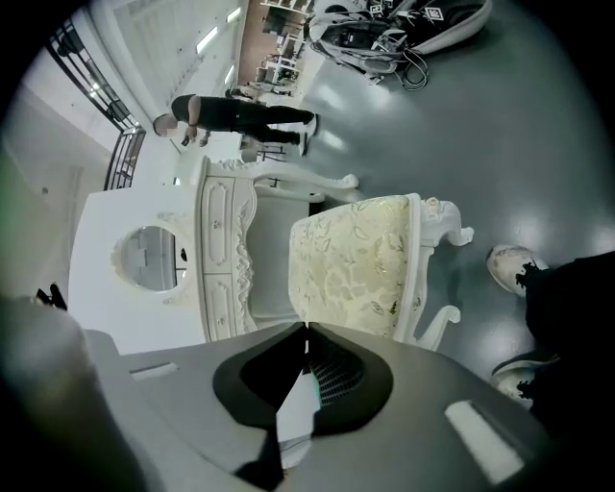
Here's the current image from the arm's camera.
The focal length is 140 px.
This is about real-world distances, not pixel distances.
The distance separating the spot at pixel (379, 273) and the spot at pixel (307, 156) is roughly 165.5 cm.
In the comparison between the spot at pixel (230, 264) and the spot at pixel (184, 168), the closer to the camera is the spot at pixel (230, 264).
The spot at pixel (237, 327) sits 56.6 cm from the camera.
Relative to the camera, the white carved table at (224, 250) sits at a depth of 54.9 cm.
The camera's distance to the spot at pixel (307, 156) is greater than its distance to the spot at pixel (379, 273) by 127.3 cm.
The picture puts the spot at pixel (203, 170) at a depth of 46.4 cm.
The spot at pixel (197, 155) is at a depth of 270.2 cm.
